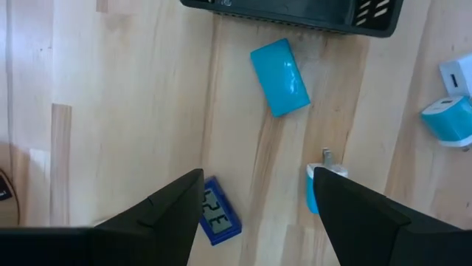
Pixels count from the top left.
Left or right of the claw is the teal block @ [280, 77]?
Pretty sure it's right.
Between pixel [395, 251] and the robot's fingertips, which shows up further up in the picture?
The robot's fingertips are further up in the picture.
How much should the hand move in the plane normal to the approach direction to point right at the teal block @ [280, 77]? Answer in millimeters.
You'd move 27 mm to the right and 31 mm up.
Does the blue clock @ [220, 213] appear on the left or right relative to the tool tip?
My answer: left.
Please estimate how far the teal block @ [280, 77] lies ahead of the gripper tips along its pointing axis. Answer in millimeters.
119 mm along the approach axis.
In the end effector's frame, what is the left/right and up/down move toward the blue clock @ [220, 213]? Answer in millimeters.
To line the gripper up with the blue clock @ [220, 213] in its own frame, it should move 28 mm to the left and 98 mm down.
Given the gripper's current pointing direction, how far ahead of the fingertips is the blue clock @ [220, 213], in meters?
About 0.100 m.
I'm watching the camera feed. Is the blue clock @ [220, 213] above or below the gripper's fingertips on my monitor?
In the picture, the blue clock @ [220, 213] is below the gripper's fingertips.
